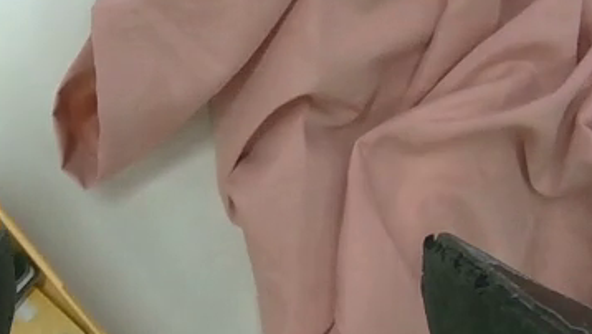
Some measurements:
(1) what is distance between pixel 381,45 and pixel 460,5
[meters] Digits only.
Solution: 0.039
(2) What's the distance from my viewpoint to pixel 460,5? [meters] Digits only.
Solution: 0.318
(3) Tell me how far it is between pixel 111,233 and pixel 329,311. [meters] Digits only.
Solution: 0.105
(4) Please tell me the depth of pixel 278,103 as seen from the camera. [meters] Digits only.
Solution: 0.308
